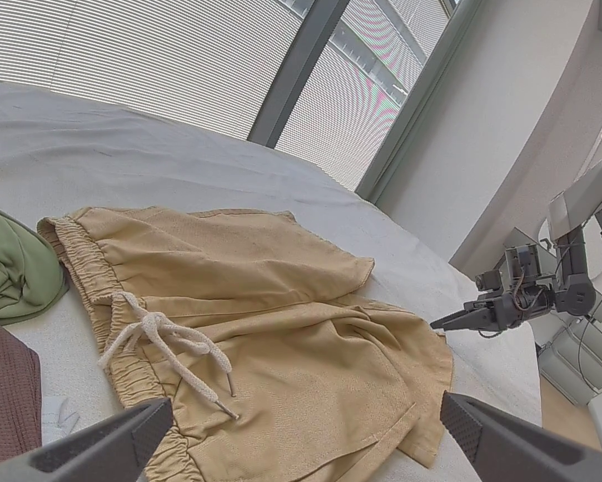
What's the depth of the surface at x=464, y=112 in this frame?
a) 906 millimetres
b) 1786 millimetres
b)
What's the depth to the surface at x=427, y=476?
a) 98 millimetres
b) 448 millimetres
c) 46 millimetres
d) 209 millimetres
d)
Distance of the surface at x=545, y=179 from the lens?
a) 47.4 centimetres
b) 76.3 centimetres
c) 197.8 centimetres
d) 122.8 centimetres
c)
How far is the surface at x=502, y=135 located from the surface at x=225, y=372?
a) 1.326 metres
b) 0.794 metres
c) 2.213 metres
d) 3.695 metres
c)
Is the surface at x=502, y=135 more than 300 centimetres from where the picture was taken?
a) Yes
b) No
b)
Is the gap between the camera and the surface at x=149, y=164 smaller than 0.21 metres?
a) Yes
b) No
b)
